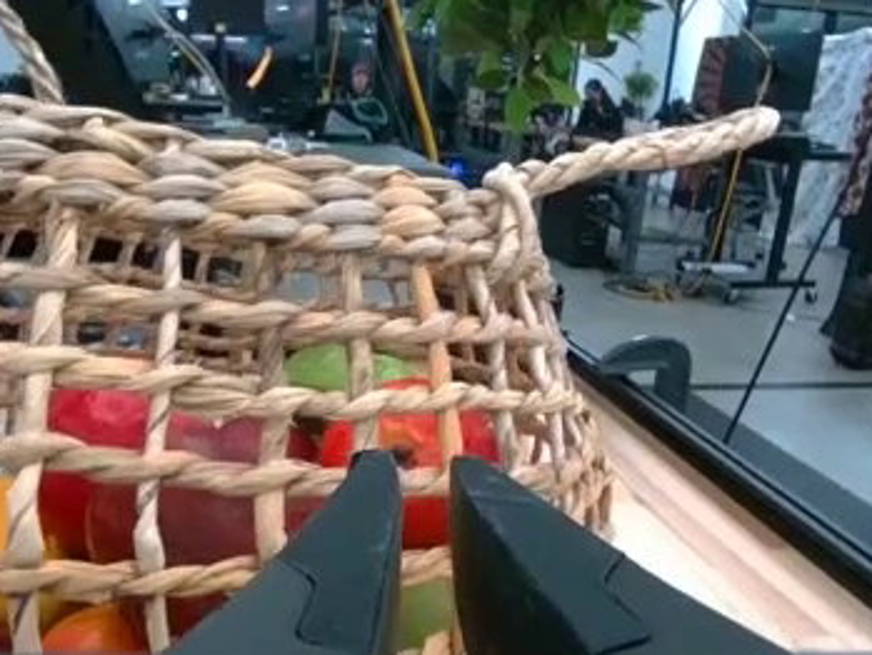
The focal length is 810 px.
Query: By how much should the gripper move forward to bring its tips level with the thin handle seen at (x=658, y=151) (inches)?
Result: about 7.4 in
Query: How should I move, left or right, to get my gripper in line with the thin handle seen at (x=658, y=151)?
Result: right
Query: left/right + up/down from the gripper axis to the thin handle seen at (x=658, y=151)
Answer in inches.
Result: right 3.7 in and up 0.8 in
